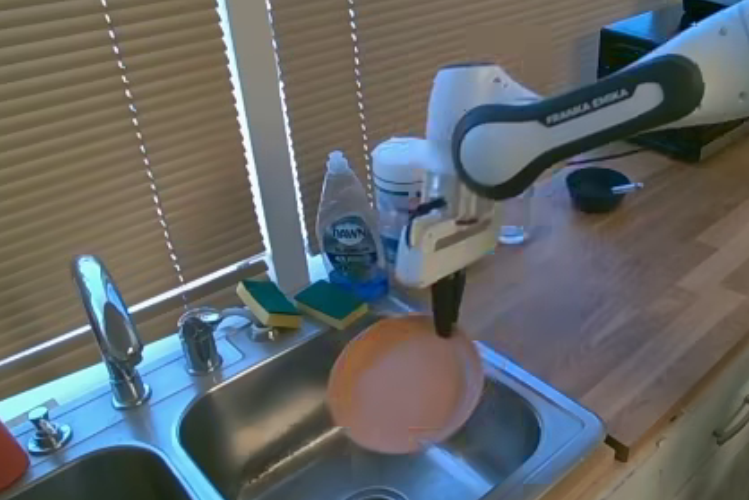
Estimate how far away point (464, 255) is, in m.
0.92
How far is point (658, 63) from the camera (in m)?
0.68
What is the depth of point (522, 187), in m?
0.74
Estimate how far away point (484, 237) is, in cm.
95.4
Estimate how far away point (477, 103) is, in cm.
82.8
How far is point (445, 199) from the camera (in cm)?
86.3
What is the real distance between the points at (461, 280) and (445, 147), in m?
0.19
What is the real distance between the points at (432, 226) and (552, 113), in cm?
20.7
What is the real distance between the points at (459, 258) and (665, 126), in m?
0.32
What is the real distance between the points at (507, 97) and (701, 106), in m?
0.23
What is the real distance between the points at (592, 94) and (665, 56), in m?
0.08
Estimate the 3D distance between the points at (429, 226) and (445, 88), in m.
0.16
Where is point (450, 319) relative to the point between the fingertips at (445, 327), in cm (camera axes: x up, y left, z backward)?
1.2, -0.8, 1.7
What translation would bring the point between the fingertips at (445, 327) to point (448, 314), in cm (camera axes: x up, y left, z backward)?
1.9, -0.5, 2.2
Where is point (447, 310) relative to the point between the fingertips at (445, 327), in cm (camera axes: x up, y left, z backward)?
2.4, -0.3, 2.3
